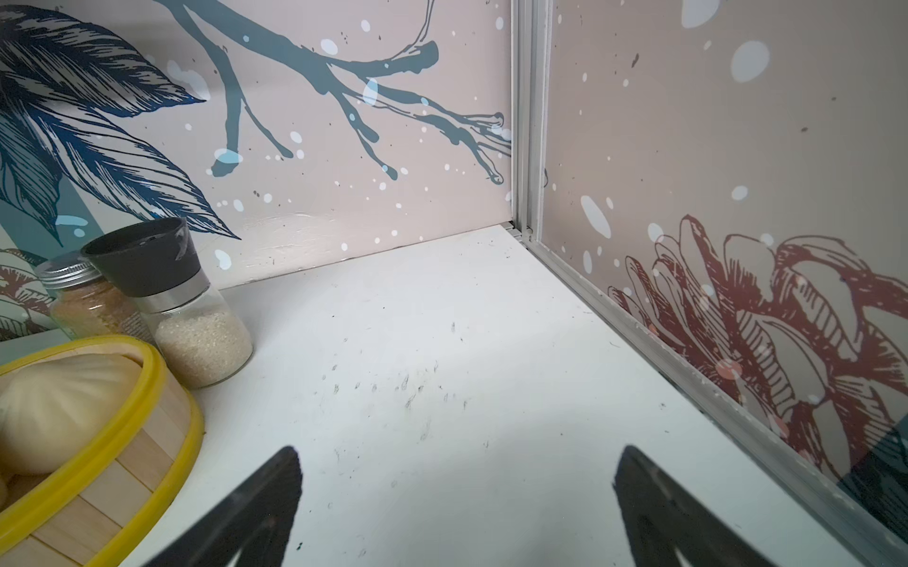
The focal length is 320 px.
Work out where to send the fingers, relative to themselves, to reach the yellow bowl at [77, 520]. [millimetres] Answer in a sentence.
Relative to the jaws and in their own frame, the yellow bowl at [77, 520] is 195mm left, 88mm down and 30mm forward.
